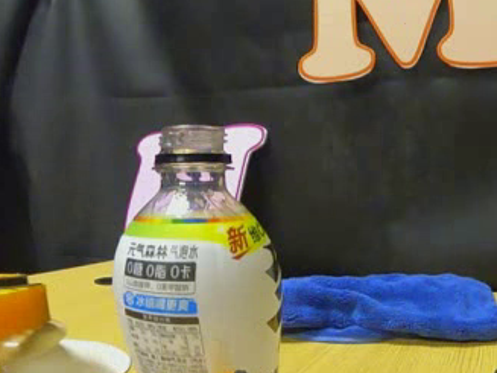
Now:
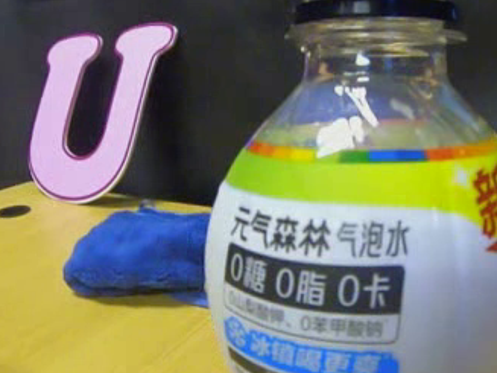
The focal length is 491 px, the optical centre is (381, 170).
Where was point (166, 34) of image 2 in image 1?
[257, 134]
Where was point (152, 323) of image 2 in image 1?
[285, 349]
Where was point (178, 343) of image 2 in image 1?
[305, 368]
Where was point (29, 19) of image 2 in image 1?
[118, 112]
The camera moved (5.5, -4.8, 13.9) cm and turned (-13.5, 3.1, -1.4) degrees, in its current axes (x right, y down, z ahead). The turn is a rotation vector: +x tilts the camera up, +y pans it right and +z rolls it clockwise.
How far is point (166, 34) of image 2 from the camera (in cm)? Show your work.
In image 1: (257, 134)
Lens distortion: too large to triangulate
Depth ≈ 63.6 cm
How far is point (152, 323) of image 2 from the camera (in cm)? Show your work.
In image 1: (285, 349)
Lens distortion: too large to triangulate
Depth ≈ 33.7 cm
